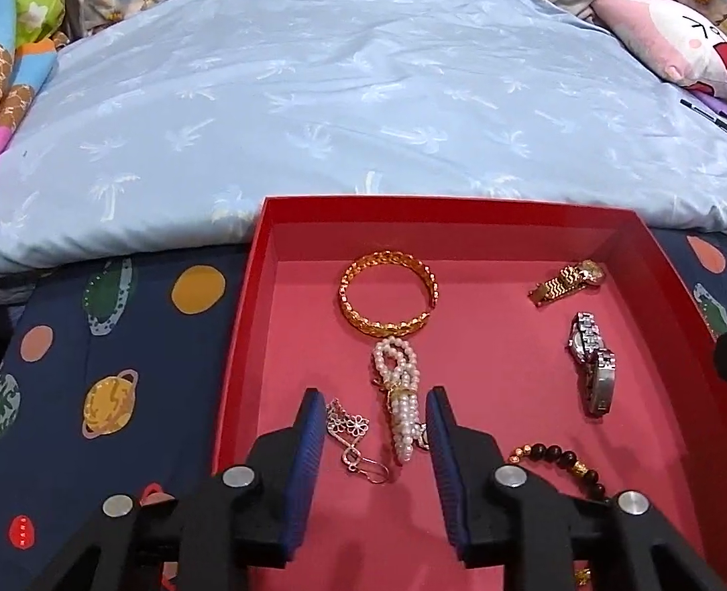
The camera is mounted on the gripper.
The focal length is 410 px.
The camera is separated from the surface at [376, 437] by 18.3 cm.
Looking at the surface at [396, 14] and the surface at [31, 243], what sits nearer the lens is the surface at [31, 243].
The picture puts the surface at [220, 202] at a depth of 23.7 cm.
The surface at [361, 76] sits 37.0 cm from the camera.
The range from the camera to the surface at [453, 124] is 31.4 cm.
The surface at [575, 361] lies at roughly 21.1 cm from the camera.
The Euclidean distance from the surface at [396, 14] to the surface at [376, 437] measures 66.7 cm.
